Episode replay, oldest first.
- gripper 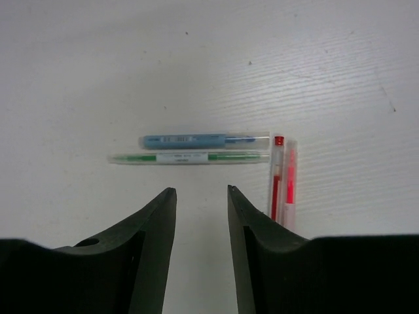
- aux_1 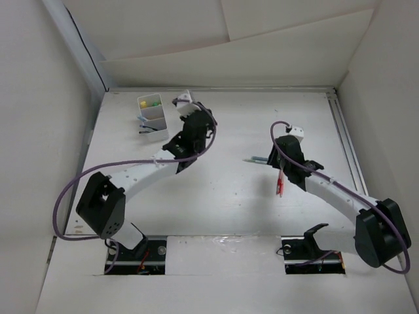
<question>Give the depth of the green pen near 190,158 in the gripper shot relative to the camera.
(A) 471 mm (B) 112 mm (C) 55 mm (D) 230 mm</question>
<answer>(D) 230 mm</answer>
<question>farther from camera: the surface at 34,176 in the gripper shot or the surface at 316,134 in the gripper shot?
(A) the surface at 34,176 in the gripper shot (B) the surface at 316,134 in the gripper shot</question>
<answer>(A) the surface at 34,176 in the gripper shot</answer>
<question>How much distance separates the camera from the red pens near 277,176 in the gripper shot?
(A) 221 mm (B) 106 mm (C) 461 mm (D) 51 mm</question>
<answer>(A) 221 mm</answer>
